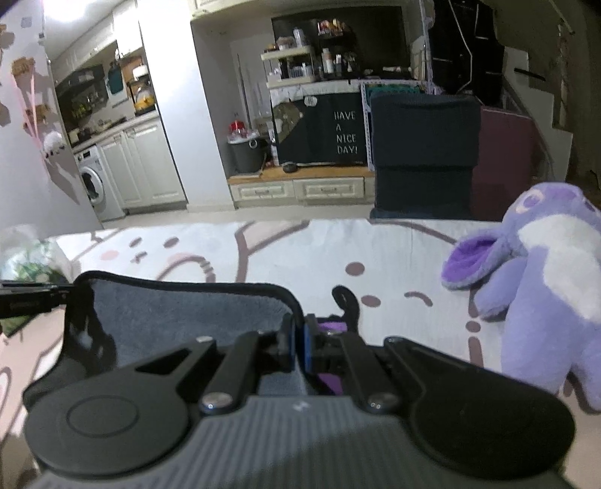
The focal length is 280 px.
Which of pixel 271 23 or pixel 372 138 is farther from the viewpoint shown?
pixel 271 23

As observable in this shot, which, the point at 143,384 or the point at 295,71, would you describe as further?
the point at 295,71

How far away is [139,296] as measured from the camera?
0.651 feet

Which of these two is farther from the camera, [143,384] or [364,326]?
[364,326]

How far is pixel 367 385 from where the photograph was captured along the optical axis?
0.06 meters

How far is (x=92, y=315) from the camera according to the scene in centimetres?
20.2

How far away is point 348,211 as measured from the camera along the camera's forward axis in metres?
1.84

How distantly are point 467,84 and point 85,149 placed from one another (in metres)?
3.25

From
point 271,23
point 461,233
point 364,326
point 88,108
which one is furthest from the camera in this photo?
point 88,108

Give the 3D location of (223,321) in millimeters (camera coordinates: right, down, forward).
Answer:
(-50, 42, 172)

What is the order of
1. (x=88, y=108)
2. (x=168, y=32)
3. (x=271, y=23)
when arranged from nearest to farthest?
(x=168, y=32)
(x=271, y=23)
(x=88, y=108)

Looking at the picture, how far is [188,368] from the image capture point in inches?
2.66

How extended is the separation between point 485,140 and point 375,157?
0.89 metres

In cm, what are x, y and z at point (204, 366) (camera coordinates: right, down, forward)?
(-2.8, 3.3, 7.5)

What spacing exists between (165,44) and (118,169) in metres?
1.27

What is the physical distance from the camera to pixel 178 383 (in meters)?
0.06

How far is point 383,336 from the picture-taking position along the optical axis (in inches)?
8.29

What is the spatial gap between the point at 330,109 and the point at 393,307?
1.70 meters

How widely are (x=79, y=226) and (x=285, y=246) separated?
1067 mm

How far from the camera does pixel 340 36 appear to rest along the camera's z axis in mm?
1327

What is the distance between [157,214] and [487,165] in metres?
2.63

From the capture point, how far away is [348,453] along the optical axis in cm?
4.1

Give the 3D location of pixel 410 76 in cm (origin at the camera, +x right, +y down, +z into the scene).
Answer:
(76.4, -124.0, 152.9)
